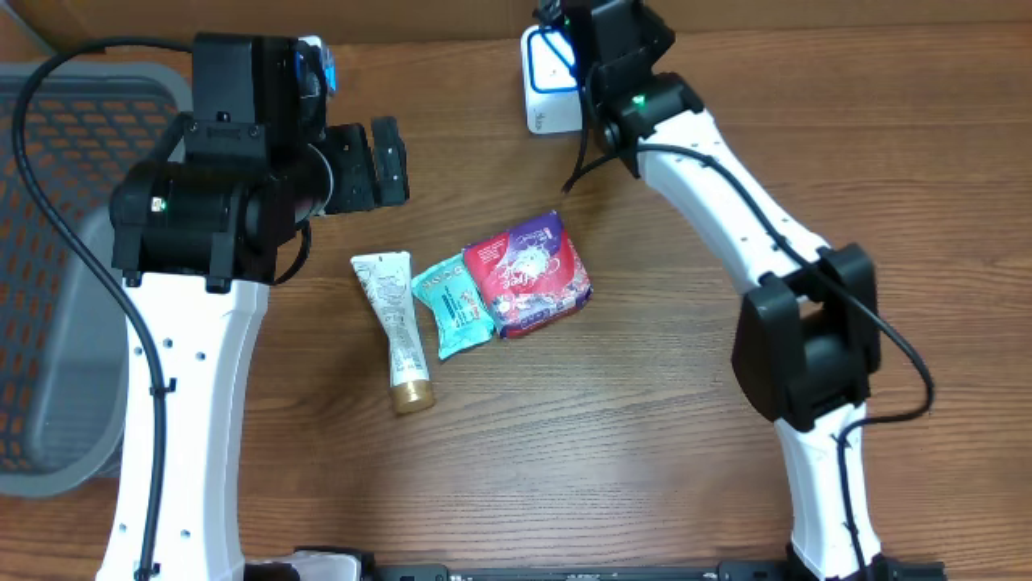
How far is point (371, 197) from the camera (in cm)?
56.3
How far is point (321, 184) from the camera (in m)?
0.521
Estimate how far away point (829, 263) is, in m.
0.515
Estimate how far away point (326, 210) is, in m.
0.570
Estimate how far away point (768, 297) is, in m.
0.507
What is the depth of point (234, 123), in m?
0.432
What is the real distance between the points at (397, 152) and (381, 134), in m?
0.020
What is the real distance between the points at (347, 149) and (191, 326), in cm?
21.5
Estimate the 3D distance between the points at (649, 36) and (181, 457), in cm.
59.7
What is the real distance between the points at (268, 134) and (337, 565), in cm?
39.4
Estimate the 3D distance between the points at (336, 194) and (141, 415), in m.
0.230
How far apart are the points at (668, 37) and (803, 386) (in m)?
0.395
